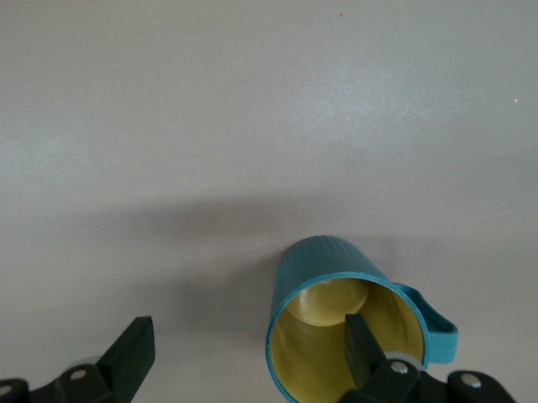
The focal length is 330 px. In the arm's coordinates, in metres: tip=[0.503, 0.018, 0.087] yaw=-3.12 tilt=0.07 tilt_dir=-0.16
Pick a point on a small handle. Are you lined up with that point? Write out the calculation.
Small handle: pixel (441, 329)
Spot straight below the gripper: (263, 267)
Offset right in the image ≈ 0.103 m
Offset up in the image ≈ -0.012 m
Image right, in the arm's axes = (cos(yaw), sin(yaw)) = (cos(-3.12), sin(-3.12)) = (-1.000, -0.022)
Image up, in the arm's axes = (-sin(yaw), cos(yaw)) = (0.022, -1.000)
Move = offset right * image right + offset up * image up = 0.103 * (-1.000, -0.022) + (-0.012) * (0.022, -1.000) = (-0.103, 0.010) m
Target = tip + move = (0.503, 0.018) + (-0.103, 0.010) = (0.400, 0.028) m
Distance to move = sqrt((-0.103)^2 + 0.010^2) = 0.103 m
Lined up (within 0.02 m)? 0.103 >= 0.02, so no
